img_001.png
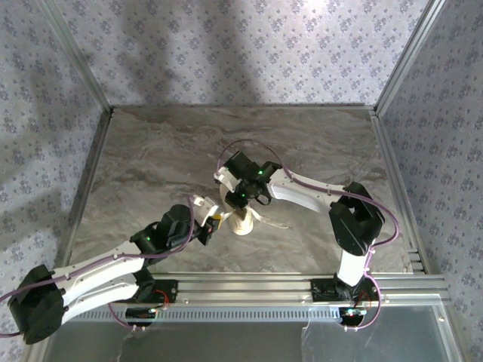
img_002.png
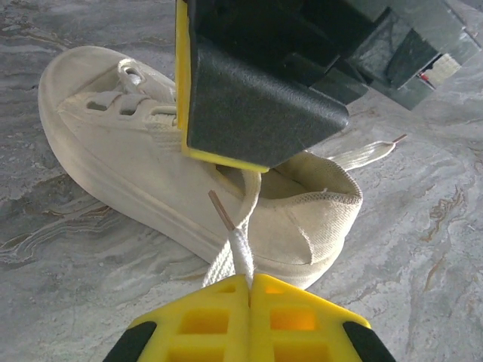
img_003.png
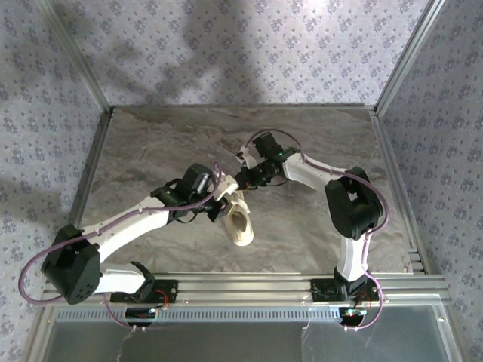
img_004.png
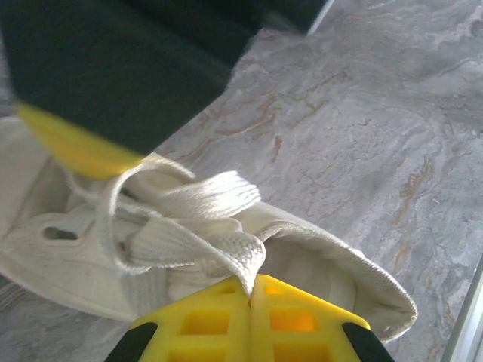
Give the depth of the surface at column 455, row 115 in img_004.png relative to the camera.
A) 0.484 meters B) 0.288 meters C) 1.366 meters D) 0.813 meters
B) 0.288 meters
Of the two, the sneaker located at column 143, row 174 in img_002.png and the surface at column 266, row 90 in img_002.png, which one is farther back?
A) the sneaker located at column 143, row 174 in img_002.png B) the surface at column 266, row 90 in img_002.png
A) the sneaker located at column 143, row 174 in img_002.png
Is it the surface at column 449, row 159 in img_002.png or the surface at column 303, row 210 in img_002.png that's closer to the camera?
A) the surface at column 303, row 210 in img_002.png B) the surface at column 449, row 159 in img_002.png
A) the surface at column 303, row 210 in img_002.png
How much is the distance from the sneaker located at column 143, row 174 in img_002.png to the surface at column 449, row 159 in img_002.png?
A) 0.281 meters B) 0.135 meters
A) 0.281 meters
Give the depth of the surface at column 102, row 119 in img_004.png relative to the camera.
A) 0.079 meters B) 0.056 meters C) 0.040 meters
A) 0.079 meters
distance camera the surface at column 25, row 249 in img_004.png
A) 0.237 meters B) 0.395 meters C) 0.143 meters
C) 0.143 meters
